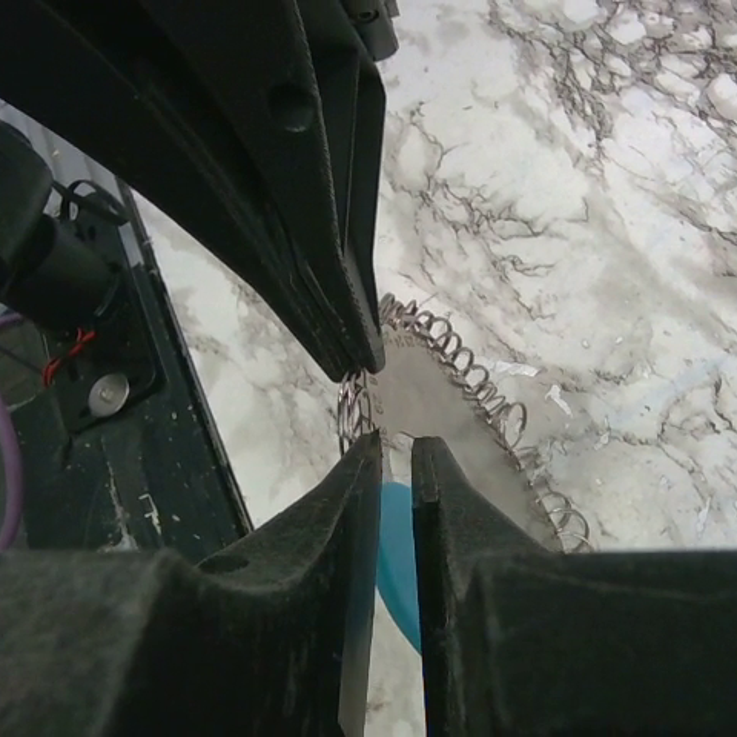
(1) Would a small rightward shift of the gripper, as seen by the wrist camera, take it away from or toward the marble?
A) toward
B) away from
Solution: A) toward
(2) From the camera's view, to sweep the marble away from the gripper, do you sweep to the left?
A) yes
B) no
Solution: B) no
